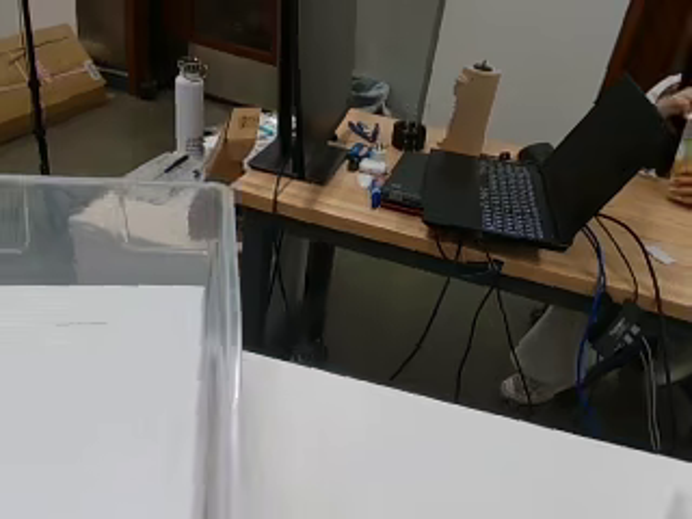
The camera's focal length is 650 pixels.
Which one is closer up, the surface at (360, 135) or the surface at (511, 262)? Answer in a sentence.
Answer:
The surface at (511, 262) is closer.
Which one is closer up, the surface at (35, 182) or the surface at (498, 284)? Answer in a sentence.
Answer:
The surface at (35, 182) is closer.
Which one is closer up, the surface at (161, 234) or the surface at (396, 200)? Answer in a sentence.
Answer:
The surface at (161, 234) is closer.
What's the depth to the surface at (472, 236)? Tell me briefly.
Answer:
46 in, roughly.
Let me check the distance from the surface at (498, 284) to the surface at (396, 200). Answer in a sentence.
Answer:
The distance is about 10 in.
